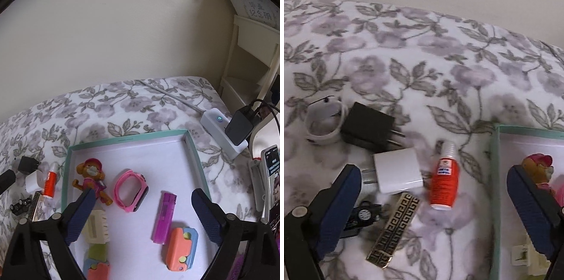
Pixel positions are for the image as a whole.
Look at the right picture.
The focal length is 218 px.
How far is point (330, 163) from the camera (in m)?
0.219
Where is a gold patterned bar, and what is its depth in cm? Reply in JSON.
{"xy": [395, 229], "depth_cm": 17.9}
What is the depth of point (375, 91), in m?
0.282
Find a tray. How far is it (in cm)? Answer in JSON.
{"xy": [496, 185], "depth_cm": 21.1}
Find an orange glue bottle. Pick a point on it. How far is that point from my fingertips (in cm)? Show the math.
Where the fingertips would meet: at (432, 166), depth ≈ 13.1 cm
Orange glue bottle: at (444, 182), depth ≈ 20.8 cm
Forward = object depth - fingertip depth = 20.8 - 13.1 = 7.7 cm
Right of the fingertips ≈ 1.2 cm
Down from the fingertips ≈ 3.7 cm
Distance = √(forward² + right² + down²) = √(7.7² + 1.2² + 3.7²) = 8.6 cm
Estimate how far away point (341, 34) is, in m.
0.341
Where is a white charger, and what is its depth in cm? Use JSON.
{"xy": [397, 171], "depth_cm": 20.1}
